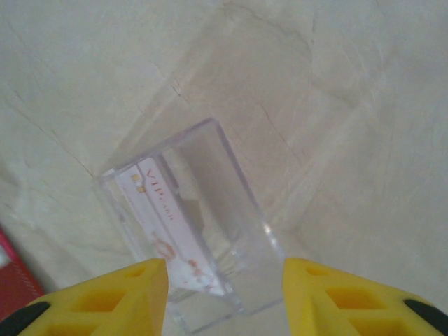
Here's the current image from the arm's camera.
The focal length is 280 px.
how far is the hand from the printed card at 175,231 at the finger tips
Answer in metres.
Answer:
It's 0.106 m.
